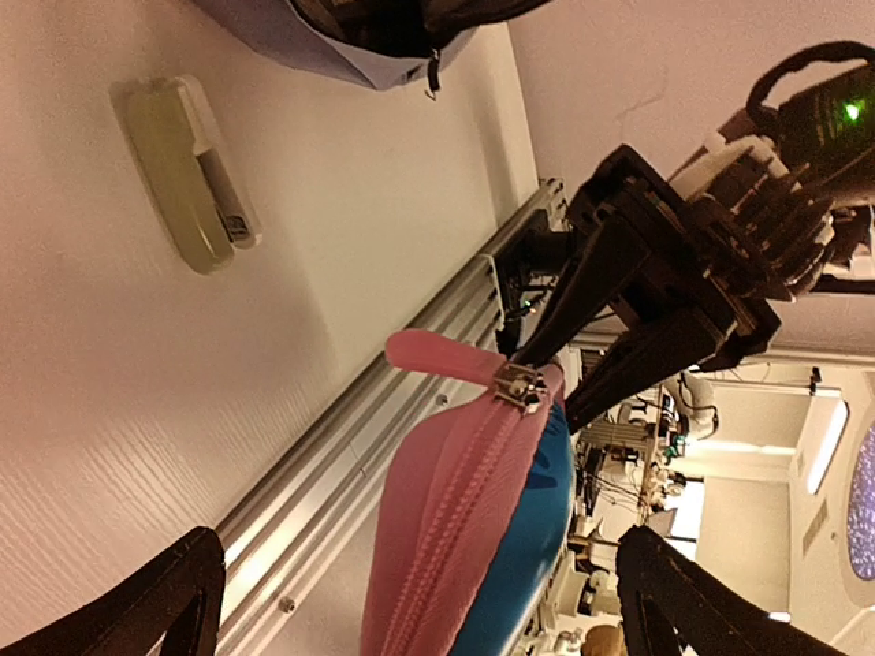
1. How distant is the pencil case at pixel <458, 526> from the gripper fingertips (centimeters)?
1.6 cm.
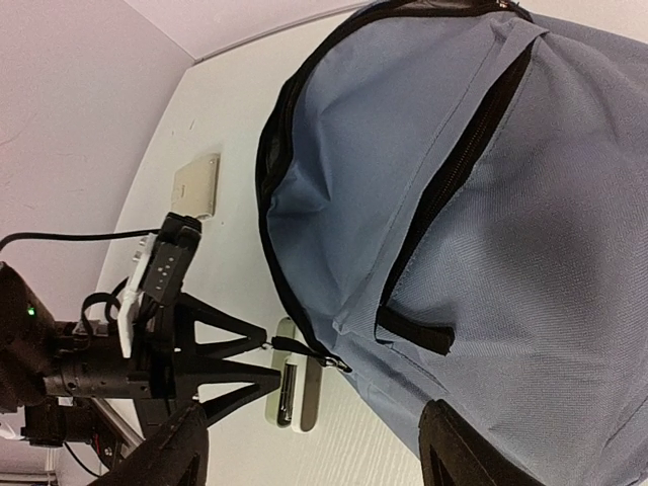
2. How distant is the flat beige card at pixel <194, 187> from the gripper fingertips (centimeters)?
44.2 cm.
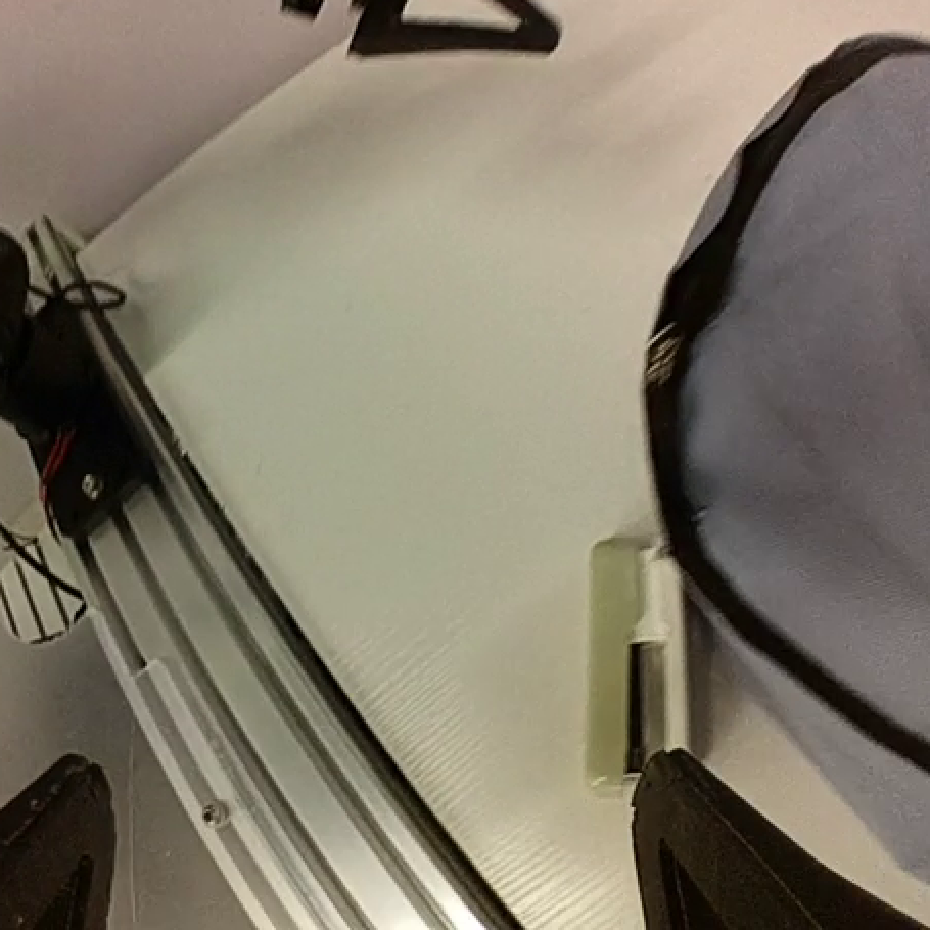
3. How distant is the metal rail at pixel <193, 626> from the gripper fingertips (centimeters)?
26.7 cm.
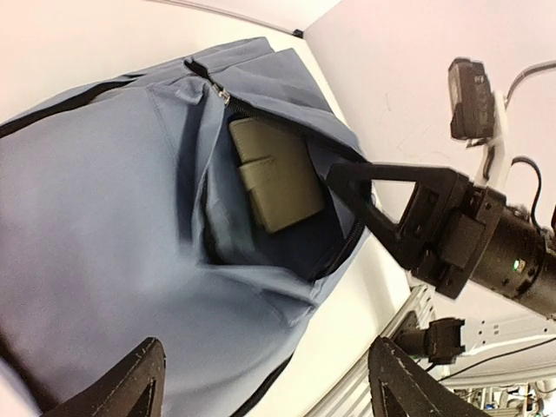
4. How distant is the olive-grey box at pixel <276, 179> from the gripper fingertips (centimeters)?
15.5 cm.
